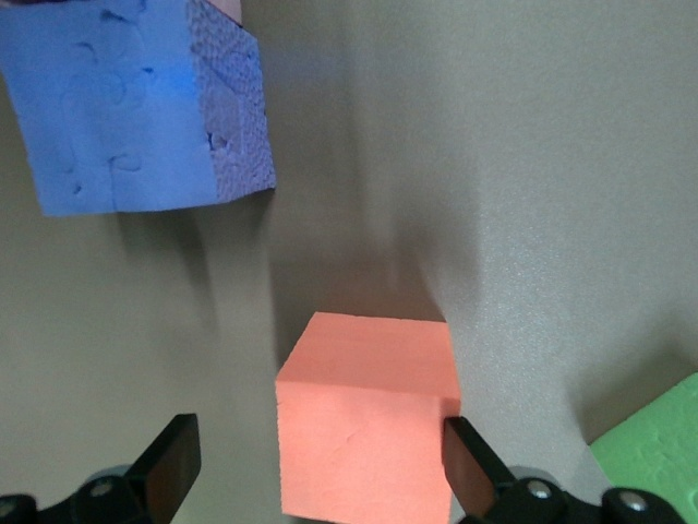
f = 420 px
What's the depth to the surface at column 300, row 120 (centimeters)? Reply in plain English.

Somewhere near 17.3 cm.

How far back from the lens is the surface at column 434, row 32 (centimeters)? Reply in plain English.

I'd estimate 15.8 cm.

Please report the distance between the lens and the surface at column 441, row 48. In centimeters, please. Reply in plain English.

Somewhere near 16.0 cm.

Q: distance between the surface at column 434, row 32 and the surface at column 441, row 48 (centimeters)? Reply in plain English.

Approximately 0.6 cm.

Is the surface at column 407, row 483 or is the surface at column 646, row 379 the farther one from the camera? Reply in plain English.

Probably the surface at column 646, row 379.

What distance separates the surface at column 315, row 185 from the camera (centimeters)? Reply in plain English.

Somewhere near 18.0 cm.

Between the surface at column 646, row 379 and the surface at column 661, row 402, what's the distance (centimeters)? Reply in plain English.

~1.1 cm

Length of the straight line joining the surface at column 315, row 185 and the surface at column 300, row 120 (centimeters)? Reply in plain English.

My estimate is 2.7 cm.

